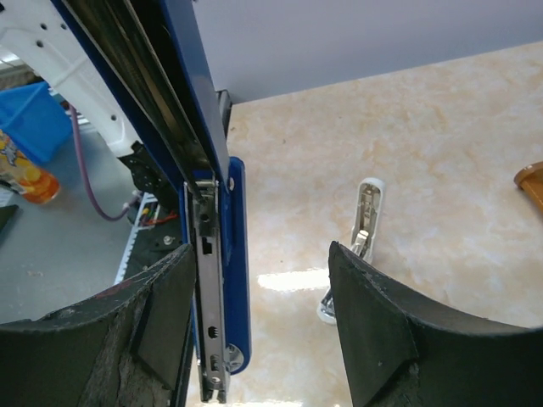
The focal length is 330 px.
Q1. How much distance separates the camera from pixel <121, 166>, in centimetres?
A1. Around 67.7 cm.

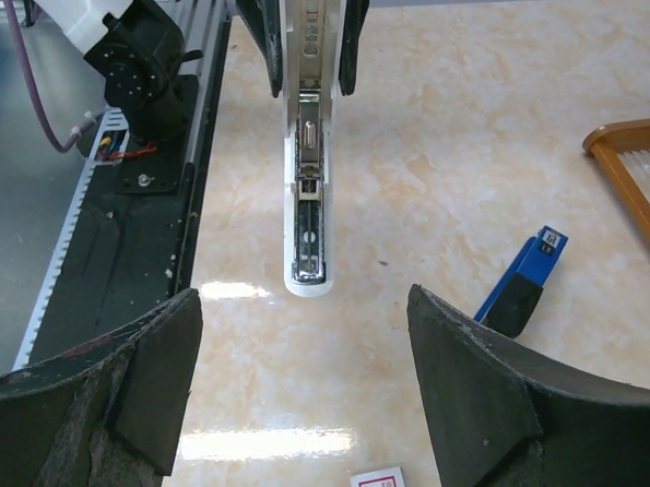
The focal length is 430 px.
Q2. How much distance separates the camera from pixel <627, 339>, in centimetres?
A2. Around 37.6 cm.

